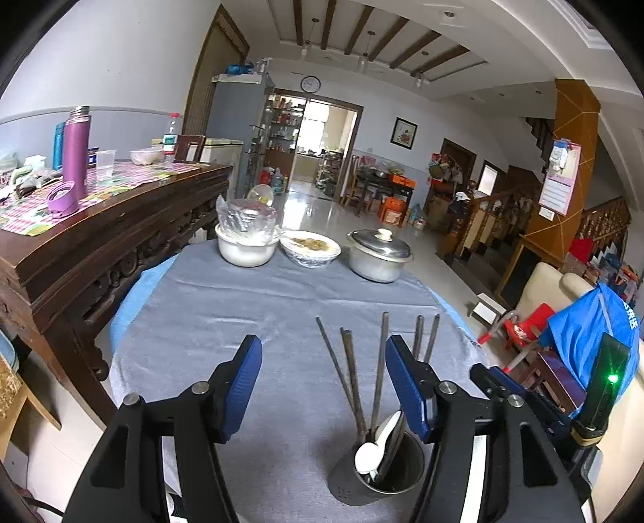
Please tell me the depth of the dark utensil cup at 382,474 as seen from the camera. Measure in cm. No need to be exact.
21 centimeters

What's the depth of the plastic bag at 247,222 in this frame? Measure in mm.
580 millimeters

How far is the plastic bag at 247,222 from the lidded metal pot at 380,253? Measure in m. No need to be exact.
0.38 meters

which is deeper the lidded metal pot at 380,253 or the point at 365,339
the lidded metal pot at 380,253

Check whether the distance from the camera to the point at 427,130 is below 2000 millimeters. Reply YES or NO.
NO

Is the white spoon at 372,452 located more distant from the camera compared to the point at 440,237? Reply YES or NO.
NO

